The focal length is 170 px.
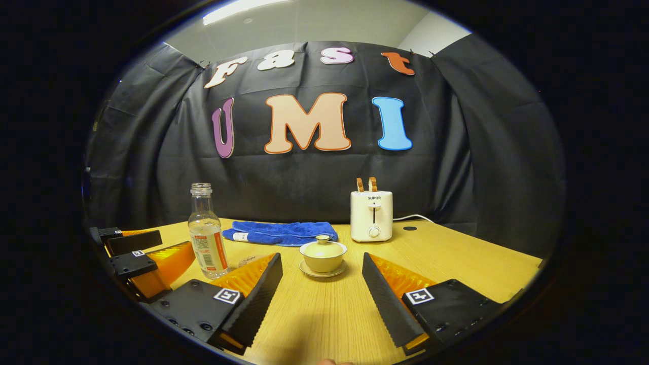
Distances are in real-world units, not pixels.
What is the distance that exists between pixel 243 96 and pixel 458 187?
1.19 m

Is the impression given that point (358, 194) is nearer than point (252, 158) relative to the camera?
Yes

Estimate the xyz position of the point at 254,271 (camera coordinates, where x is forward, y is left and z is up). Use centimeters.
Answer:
(10.4, 5.7, -7.7)

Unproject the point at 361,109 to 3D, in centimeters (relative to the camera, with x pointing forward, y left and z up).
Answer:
(63.5, -16.6, 39.5)

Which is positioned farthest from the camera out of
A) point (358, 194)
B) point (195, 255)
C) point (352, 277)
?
point (358, 194)

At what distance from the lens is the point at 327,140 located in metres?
0.64

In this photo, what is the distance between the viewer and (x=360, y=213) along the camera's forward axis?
1.473 ft

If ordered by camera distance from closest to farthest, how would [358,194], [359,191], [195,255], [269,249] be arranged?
[195,255] < [269,249] < [358,194] < [359,191]

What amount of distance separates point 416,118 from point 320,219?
2.339 feet

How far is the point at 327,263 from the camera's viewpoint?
25.3cm

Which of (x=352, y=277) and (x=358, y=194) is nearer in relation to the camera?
(x=352, y=277)

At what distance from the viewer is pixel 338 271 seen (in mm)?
258

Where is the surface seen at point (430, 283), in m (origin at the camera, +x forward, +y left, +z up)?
(0.077, -0.076, -0.078)

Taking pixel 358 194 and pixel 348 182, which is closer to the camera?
pixel 358 194

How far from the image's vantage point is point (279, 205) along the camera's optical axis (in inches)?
27.56

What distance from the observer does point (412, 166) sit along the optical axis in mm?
625

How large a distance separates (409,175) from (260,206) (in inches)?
27.43

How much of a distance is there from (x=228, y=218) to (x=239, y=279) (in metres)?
0.78

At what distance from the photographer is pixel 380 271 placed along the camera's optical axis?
10.6cm

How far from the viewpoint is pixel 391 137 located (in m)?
0.63

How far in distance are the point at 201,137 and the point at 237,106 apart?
10.92 inches

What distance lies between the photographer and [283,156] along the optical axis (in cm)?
65.1

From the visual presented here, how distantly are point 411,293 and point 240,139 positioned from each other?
80.4 centimetres
